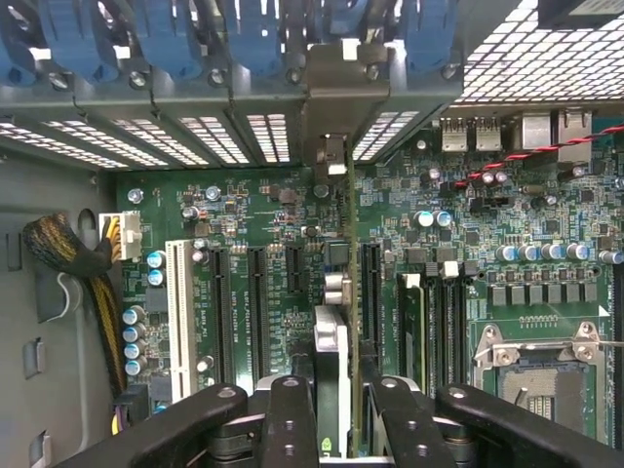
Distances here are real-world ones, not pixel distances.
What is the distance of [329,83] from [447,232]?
0.452 ft

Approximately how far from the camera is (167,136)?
5.36 inches

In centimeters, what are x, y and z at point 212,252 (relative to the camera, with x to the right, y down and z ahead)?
(-5.3, 0.7, 20.6)

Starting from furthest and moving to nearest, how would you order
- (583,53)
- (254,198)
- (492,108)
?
(254,198)
(492,108)
(583,53)

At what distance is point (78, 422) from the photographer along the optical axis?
0.582ft

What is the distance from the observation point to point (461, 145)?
7.74 inches

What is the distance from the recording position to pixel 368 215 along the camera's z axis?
212mm

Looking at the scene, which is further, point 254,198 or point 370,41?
point 254,198

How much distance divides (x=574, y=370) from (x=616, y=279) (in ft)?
0.187

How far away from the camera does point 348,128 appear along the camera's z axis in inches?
5.16

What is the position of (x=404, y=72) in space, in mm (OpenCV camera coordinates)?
(25, -44, 101)

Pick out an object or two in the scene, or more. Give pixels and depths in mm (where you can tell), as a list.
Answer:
- empty processor socket [536,361]: 215 mm
- gpu [331,336]
- green motherboard [253,214]: 210 mm

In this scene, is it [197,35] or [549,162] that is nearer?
[197,35]

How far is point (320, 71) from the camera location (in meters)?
0.100

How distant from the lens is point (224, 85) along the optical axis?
100 mm

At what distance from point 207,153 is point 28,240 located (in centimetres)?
7.5

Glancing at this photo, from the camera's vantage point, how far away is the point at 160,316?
208 mm

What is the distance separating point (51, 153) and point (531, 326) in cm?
25.1
